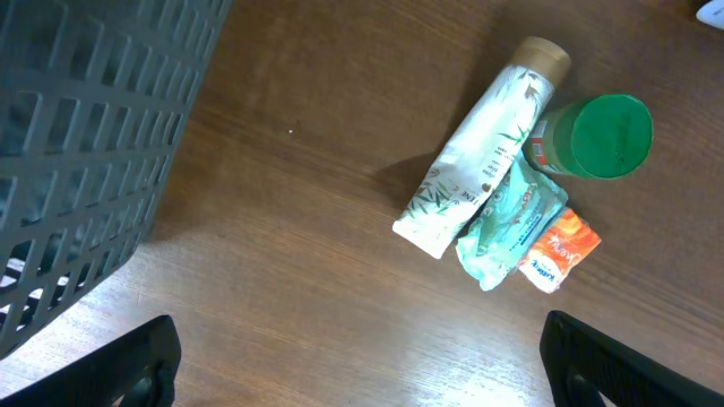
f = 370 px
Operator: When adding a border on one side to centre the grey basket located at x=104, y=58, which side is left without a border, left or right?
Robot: Right.
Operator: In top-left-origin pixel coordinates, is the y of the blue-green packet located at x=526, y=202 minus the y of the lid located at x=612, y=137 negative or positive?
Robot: Positive.
